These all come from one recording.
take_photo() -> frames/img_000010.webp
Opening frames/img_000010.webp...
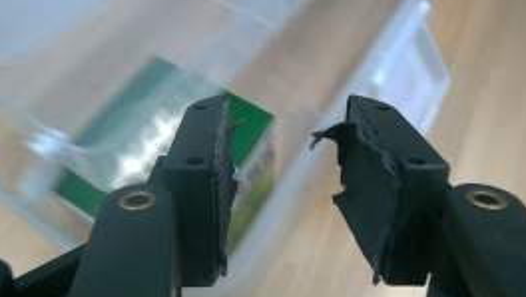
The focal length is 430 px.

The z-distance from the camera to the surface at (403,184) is 7.3 cm.
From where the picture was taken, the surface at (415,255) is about 7.8 cm away.
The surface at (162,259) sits 6.0 cm from the camera.
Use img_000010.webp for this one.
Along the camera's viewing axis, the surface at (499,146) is 29.3 cm out.
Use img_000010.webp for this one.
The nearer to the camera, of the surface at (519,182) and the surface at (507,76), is the surface at (519,182).
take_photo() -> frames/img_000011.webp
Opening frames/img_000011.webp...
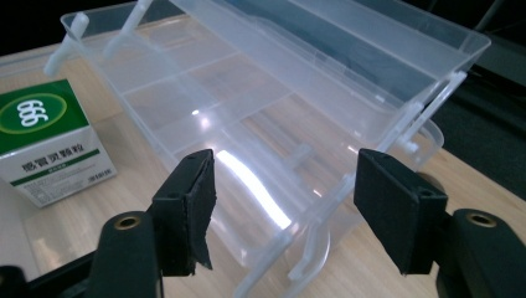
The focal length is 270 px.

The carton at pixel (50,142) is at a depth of 22.8 cm.
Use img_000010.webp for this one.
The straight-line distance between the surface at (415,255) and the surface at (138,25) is 32.4 cm.
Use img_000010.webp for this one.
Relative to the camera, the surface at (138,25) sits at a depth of 34.9 cm.
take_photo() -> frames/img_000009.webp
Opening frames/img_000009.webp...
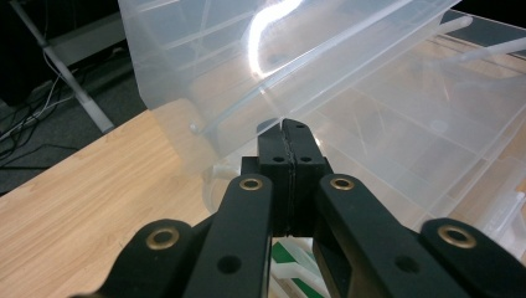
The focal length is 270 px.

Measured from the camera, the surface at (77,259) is 30.8 cm away.
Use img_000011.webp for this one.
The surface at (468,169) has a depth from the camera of 35.6 cm.
